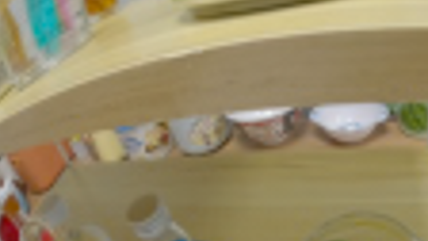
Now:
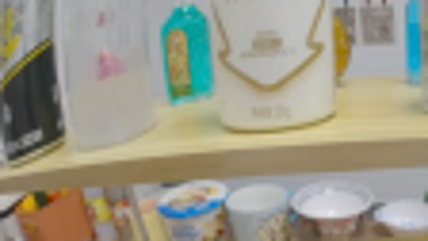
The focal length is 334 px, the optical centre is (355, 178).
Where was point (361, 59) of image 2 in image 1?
out of view
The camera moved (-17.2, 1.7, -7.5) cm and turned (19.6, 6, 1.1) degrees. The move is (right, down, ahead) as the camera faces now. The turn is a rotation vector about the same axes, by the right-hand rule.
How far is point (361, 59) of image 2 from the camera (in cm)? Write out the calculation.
In image 1: out of view, so can't triangulate
Depth by eye ≈ 183.9 cm
